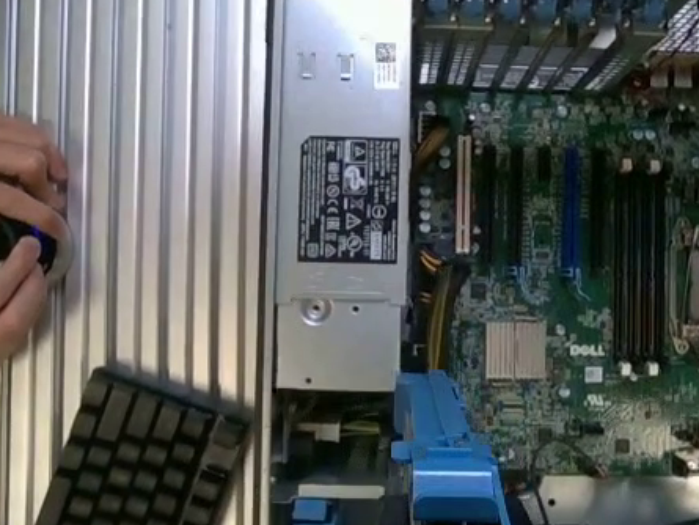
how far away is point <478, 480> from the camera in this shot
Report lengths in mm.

124

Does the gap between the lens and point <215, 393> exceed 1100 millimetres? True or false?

false

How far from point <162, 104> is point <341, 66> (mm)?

225

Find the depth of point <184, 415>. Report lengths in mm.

451

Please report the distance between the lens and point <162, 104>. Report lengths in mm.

493

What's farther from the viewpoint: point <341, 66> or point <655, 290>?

point <655, 290>

